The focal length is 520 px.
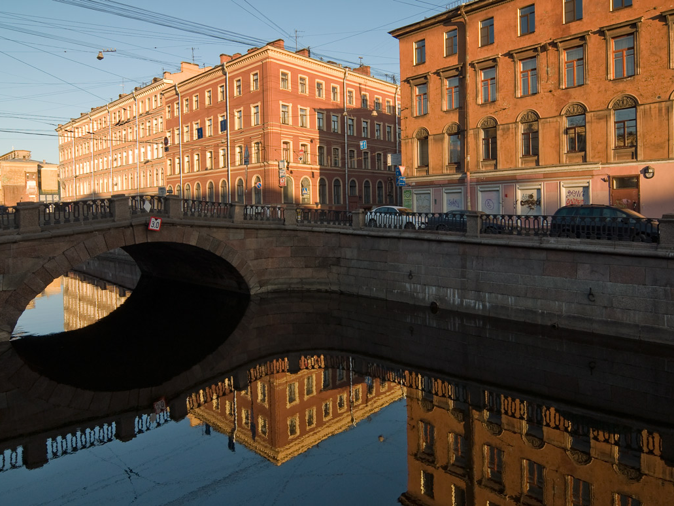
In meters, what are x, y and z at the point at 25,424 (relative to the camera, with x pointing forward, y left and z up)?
(11.01, 6.56, -3.61)

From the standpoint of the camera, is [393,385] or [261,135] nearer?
[393,385]

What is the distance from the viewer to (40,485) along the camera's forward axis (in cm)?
855

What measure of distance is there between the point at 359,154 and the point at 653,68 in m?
30.1

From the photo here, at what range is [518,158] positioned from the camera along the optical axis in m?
26.2

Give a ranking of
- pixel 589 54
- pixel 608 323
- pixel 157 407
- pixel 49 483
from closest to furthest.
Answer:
pixel 49 483
pixel 157 407
pixel 608 323
pixel 589 54

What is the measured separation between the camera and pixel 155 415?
449 inches

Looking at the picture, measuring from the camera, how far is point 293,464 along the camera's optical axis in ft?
30.2

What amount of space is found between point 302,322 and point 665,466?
42.0 feet

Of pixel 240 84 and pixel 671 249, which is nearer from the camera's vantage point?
pixel 671 249

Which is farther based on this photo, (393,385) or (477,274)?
(477,274)

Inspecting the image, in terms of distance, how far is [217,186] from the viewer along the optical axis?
4787 cm

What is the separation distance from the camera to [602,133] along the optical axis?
2312 centimetres

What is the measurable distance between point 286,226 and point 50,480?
1584 cm

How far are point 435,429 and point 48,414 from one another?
8465mm

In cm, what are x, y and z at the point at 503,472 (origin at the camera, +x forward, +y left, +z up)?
(860, -278, -366)

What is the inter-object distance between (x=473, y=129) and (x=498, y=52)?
4.00 meters

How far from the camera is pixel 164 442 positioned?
33.4ft

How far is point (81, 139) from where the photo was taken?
7481 cm

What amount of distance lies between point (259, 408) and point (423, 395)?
3794mm

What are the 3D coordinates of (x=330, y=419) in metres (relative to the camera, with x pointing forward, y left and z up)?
(11.31, 0.14, -3.62)

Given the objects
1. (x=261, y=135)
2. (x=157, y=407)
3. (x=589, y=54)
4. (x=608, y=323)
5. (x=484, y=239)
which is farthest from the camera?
(x=261, y=135)

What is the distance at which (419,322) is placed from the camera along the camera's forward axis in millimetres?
18665
